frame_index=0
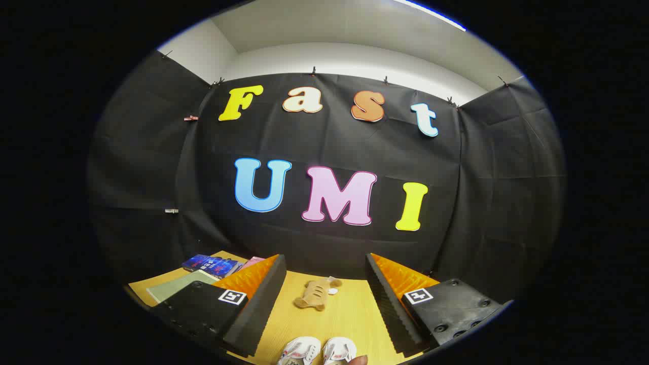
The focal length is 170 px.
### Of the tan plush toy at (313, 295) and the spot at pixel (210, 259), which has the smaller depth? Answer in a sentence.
The tan plush toy at (313, 295) is closer.

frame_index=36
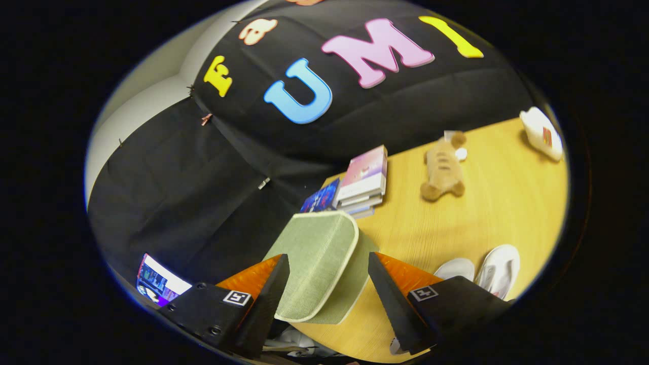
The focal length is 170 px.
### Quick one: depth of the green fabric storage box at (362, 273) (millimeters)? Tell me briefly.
About 325 millimetres from the camera.

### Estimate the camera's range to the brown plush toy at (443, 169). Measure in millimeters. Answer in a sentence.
The brown plush toy at (443, 169) sits about 356 millimetres away.

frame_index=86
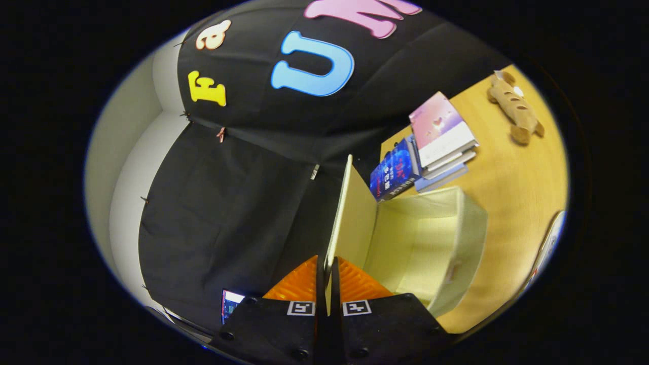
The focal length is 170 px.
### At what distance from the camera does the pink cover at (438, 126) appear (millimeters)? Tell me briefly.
Maybe 341 millimetres.

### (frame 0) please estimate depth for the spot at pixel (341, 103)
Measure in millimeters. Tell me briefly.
Maybe 846 millimetres.

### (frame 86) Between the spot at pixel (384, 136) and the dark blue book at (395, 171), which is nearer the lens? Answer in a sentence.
The dark blue book at (395, 171) is nearer.

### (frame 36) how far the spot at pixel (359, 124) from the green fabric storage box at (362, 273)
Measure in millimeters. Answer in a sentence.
My estimate is 655 millimetres.

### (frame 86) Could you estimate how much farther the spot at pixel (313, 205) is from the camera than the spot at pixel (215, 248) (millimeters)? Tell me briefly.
300 millimetres behind.

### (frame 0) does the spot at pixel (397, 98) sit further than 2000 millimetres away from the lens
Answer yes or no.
no

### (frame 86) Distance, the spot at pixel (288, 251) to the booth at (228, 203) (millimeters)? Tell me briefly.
About 467 millimetres apart.

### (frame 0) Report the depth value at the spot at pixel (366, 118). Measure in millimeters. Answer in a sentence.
The camera is 841 millimetres from the spot at pixel (366, 118).

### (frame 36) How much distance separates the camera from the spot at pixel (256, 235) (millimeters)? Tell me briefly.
961 millimetres from the camera.

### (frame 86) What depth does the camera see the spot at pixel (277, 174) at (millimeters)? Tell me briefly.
990 millimetres.

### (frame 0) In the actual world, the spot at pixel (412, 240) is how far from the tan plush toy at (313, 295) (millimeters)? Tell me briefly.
About 628 millimetres.

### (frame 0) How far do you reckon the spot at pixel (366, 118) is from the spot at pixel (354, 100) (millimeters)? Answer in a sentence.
My estimate is 157 millimetres.

